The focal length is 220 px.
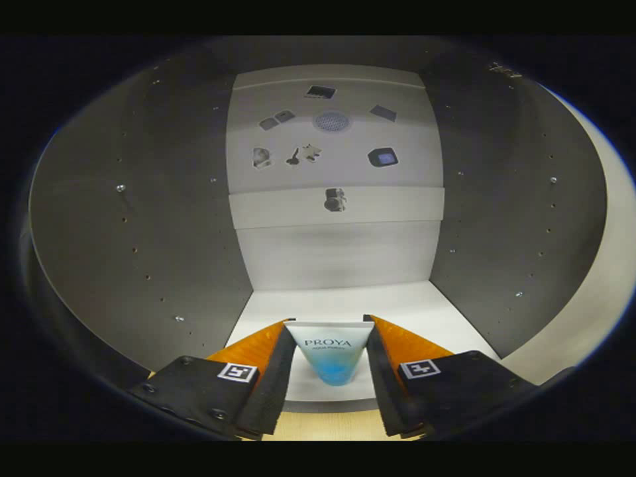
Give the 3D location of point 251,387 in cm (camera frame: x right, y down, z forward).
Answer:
(-2.7, 6.7, 6.3)

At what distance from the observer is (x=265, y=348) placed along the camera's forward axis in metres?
0.105

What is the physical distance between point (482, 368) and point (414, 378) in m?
0.033

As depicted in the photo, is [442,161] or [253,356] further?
[442,161]

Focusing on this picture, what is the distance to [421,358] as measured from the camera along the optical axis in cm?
8.1

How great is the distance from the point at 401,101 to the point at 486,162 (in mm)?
206

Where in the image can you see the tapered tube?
[330,354]

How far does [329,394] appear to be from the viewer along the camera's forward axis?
18.2 centimetres

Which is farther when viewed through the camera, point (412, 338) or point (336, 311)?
point (336, 311)

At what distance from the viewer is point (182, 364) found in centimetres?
6.6

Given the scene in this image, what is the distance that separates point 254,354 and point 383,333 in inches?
3.04

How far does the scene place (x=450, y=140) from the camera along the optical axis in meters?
0.278

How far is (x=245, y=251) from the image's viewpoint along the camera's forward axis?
40.3 cm

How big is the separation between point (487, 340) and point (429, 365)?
255mm

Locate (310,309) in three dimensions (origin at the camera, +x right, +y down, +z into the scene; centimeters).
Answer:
(-1.4, 14.4, 36.5)

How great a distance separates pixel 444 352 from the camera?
83 mm

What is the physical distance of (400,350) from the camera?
0.306 feet
